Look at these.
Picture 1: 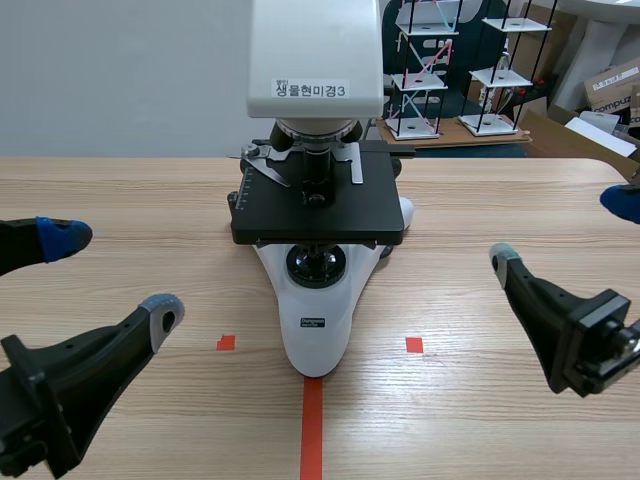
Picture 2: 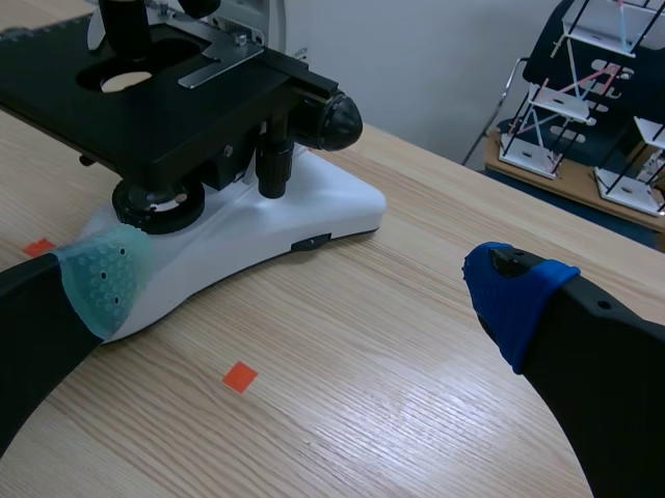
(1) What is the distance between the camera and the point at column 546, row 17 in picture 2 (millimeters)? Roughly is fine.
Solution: 1127mm
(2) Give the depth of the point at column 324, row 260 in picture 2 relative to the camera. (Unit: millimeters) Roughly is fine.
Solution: 401mm
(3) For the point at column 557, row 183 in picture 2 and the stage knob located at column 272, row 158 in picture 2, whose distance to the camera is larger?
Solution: the point at column 557, row 183 in picture 2
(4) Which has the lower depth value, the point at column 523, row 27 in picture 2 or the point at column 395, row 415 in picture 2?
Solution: the point at column 395, row 415 in picture 2
